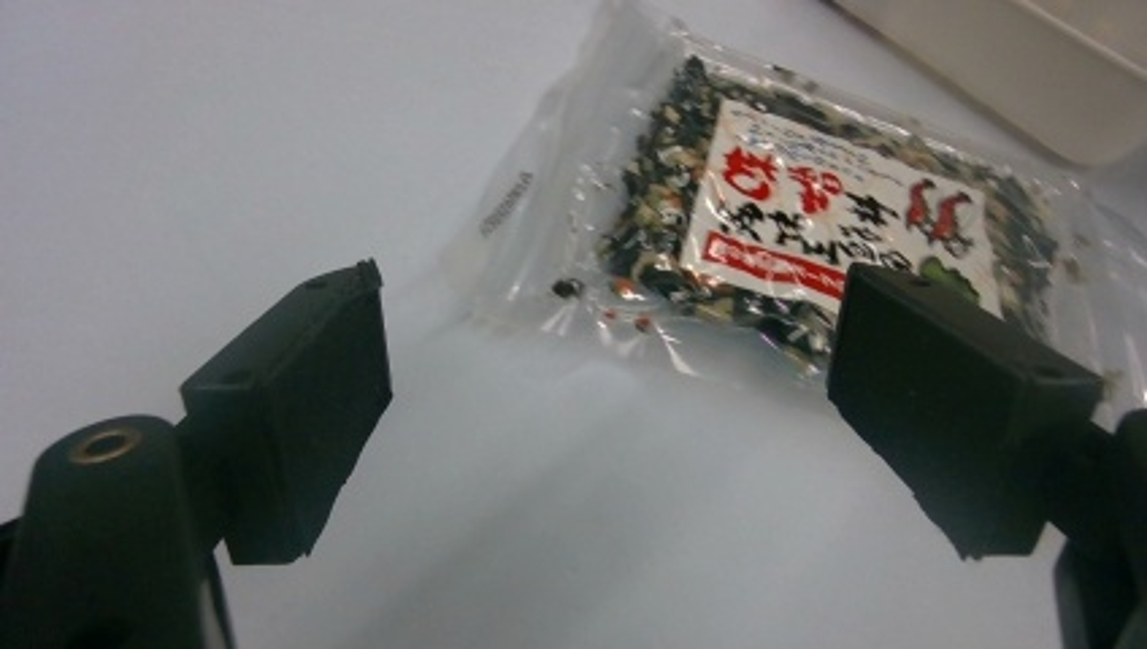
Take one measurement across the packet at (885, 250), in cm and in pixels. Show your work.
True span ≈ 24.6 cm
Edges: (515, 148), (1106, 312)
Span in the image = sqrt((1106 - 515)^2 + (312 - 148)^2) = 613 px
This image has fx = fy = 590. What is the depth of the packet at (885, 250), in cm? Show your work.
Depth = focal length * true span / span in the image = 590 * 24.6 / 613 = 23.7 cm
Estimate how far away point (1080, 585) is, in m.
0.061
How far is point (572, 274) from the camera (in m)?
0.194
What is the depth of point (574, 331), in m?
0.190
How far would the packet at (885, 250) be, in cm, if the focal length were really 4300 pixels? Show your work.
Depth = focal length * true span / span in the image = 4300 * 24.6 / 613 = 172.6 cm
